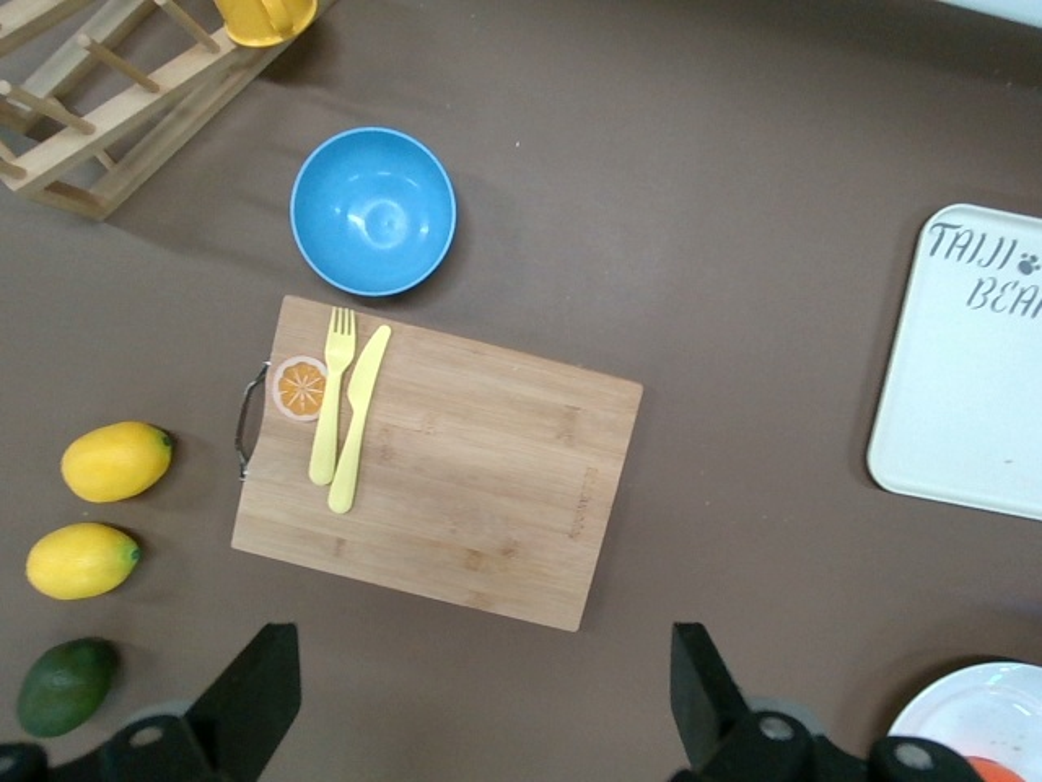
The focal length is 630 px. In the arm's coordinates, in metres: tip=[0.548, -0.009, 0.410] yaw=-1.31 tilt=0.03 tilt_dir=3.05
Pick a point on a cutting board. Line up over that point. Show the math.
Cutting board: pixel (494, 447)
Going straight down, the gripper lands at: (520, 413)
Offset right in the image ≈ -0.024 m
Offset up in the image ≈ -0.030 m
Image right, in the arm's axes = (cos(yaw), sin(yaw)) = (cos(-1.31), sin(-1.31)) = (0.258, -0.966)
Image up, in the arm's axes = (-sin(yaw), cos(yaw)) = (0.966, 0.258)
Move = offset right × image right + offset up × image up = -0.024 × (0.258, -0.966) + (-0.030) × (0.966, 0.258) = (-0.035, 0.015) m
New position = tip + move = (0.548, -0.009) + (-0.035, 0.015) = (0.513, 0.006) m
Distance to move = √((-0.035)² + 0.015²) = 0.038 m
Lined up already (within 0.02 m)? 0.038 ≥ 0.02, so no
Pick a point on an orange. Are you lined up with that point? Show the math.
Orange: pixel (298, 383)
Going straight down, the gripper lands at: (520, 413)
Offset right in the image ≈ -0.196 m
Offset up in the image ≈ 0.031 m
Image right, in the arm's axes = (cos(yaw), sin(yaw)) = (cos(-1.31), sin(-1.31)) = (0.258, -0.966)
Image up, in the arm's axes = (-sin(yaw), cos(yaw)) = (0.966, 0.258)
Move = offset right × image right + offset up × image up = -0.196 × (0.258, -0.966) + 0.031 × (0.966, 0.258) = (-0.021, 0.197) m
New position = tip + move = (0.548, -0.009) + (-0.021, 0.197) = (0.527, 0.188) m
Distance to move = √((-0.021)² + 0.197²) = 0.198 m
Lined up (within 0.02 m)? 0.198 ≥ 0.02, so no
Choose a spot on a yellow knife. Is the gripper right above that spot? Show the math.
Yellow knife: pixel (363, 378)
Going straight down, the gripper lands at: (520, 413)
Offset right in the image ≈ -0.138 m
Offset up in the image ≈ 0.034 m
Image right, in the arm's axes = (cos(yaw), sin(yaw)) = (cos(-1.31), sin(-1.31)) = (0.258, -0.966)
Image up, in the arm's axes = (-sin(yaw), cos(yaw)) = (0.966, 0.258)
Move = offset right × image right + offset up × image up = -0.138 × (0.258, -0.966) + 0.034 × (0.966, 0.258) = (-0.003, 0.142) m
New position = tip + move = (0.548, -0.009) + (-0.003, 0.142) = (0.545, 0.133) m
Distance to move = √((-0.003)² + 0.142²) = 0.142 m
Lined up (within 0.02 m)? 0.142 ≥ 0.02, so no
